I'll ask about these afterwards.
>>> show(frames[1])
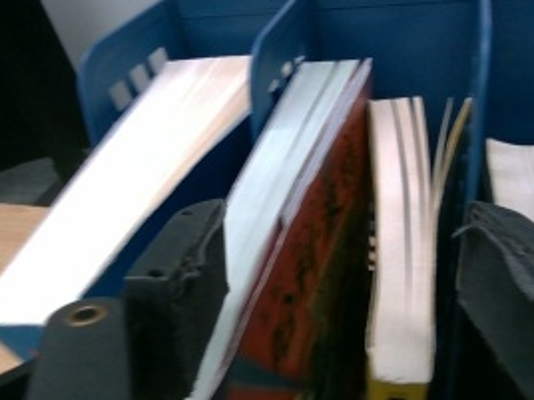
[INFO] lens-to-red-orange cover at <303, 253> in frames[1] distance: 14 cm
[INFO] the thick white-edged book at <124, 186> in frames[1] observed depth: 16 cm
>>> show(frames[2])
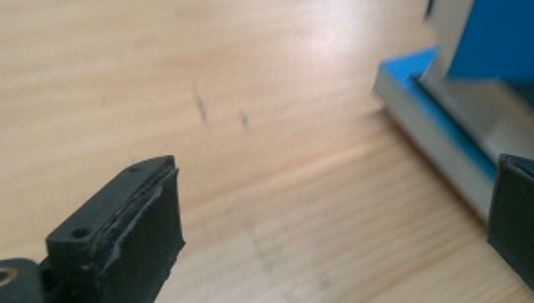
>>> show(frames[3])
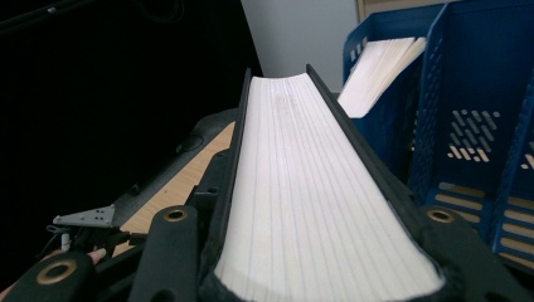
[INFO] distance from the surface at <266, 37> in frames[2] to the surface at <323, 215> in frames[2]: 15 cm
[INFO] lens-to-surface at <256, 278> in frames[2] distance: 17 cm
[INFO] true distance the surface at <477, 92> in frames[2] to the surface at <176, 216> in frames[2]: 14 cm
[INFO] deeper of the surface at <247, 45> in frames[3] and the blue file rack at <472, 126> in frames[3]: the surface at <247, 45> in frames[3]
